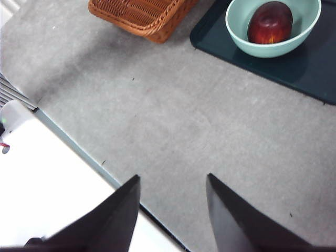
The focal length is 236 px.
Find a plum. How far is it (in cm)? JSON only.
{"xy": [270, 22], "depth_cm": 31.1}
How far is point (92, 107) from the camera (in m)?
0.433
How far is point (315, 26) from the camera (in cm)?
35.1
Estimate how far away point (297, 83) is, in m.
0.325
